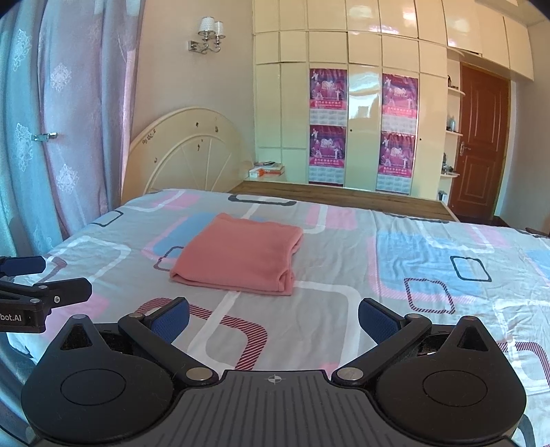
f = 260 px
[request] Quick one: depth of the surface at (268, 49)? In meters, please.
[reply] 2.154 m.
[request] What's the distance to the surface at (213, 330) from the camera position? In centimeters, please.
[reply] 38.9 cm.
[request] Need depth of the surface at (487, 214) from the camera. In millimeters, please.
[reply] 2628 mm.
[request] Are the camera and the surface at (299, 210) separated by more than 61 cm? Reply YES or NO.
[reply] YES.
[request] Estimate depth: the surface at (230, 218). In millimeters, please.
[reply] 716 mm.
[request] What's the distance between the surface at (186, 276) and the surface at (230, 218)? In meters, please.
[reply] 0.261 m.
